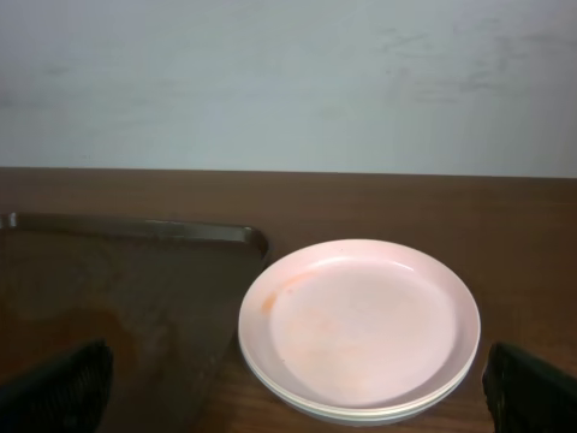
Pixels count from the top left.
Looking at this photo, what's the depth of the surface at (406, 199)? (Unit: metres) approximately 0.529 m
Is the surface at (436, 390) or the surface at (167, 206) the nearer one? the surface at (436, 390)
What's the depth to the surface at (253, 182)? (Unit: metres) approximately 0.616 m
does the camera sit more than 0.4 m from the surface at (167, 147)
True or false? true
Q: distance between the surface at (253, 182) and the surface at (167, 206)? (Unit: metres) approximately 0.135 m
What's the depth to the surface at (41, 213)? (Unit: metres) approximately 0.570 m
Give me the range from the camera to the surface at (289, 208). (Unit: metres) approximately 0.529 m
